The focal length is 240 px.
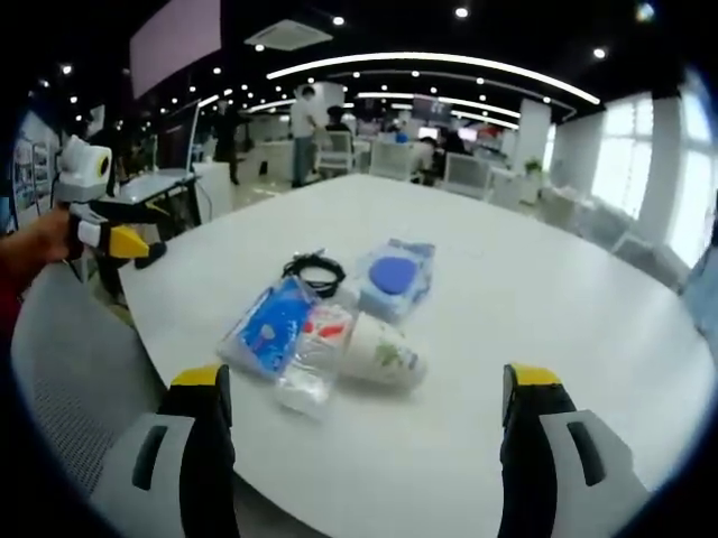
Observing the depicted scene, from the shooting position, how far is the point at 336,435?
0.600 feet

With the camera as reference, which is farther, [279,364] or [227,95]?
[227,95]

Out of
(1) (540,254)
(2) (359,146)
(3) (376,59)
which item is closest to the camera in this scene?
(1) (540,254)

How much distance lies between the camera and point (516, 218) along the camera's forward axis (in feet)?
2.805

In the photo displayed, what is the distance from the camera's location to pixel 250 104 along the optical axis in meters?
4.380

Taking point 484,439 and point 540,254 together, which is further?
point 540,254

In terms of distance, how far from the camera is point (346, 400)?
0.218 meters

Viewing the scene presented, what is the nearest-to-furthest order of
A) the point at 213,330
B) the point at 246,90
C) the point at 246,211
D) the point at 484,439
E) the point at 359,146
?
the point at 484,439 < the point at 213,330 < the point at 246,211 < the point at 359,146 < the point at 246,90

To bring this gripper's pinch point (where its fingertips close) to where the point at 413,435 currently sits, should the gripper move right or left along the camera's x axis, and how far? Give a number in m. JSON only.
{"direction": "right", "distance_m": 0.037}

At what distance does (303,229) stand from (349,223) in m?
0.122

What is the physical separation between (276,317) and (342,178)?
0.965 metres

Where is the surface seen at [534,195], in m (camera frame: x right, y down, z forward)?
(2.843, -1.157, 3.110)

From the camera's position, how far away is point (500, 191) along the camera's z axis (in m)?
2.445

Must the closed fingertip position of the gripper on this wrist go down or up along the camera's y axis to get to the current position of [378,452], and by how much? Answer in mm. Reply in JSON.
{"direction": "down", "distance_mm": 118}

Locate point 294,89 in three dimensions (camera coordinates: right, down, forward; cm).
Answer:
(-168.7, -427.1, 444.6)

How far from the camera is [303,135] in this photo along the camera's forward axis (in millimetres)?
3237

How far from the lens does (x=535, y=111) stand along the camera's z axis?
3.447 meters

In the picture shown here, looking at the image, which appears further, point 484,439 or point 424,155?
point 424,155

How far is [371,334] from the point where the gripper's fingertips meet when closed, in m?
0.093

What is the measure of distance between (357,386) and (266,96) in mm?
6384

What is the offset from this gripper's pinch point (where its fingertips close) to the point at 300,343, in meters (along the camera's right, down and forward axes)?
(-0.077, 0.025, 0.101)

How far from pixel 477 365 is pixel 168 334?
42.9 centimetres

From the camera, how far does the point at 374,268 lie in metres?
0.417

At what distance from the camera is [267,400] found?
0.676 ft

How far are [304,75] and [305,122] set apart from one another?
2714mm

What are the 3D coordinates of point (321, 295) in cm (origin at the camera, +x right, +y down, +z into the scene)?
(-6.4, 4.6, 35.5)

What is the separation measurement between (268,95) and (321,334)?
6332mm
